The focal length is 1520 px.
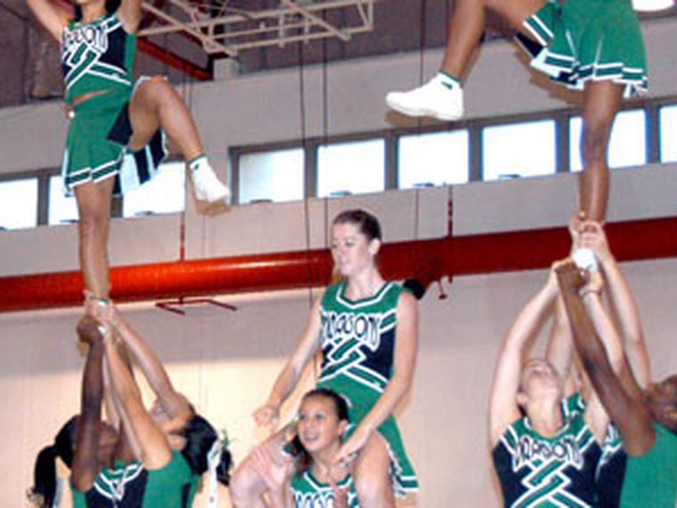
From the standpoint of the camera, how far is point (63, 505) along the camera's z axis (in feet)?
48.0

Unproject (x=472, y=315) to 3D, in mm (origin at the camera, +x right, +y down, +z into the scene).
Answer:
(1212, 554, 13721)

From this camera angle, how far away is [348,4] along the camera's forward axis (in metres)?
12.2

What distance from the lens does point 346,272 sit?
6.39 metres

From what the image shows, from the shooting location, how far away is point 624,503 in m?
5.50

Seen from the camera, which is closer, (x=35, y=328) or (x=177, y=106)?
(x=177, y=106)

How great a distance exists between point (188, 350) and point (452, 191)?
3.10 m

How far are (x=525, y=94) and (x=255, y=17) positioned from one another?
9.56ft

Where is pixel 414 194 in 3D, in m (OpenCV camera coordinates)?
(0.71, -0.55, 14.10)

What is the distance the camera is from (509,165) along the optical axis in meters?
13.9

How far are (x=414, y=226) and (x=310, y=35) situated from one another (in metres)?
2.31

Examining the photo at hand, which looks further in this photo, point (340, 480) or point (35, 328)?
point (35, 328)

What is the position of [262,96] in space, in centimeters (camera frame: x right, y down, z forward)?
(-75, -156, 1506)

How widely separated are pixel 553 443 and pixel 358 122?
29.7ft

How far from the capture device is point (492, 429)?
230 inches

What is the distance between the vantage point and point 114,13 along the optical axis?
664 cm

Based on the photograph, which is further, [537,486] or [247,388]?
[247,388]

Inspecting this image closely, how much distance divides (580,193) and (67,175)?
232 cm

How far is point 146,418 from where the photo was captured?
6342 millimetres

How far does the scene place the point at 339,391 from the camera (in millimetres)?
6356

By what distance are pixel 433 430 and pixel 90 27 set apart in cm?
775
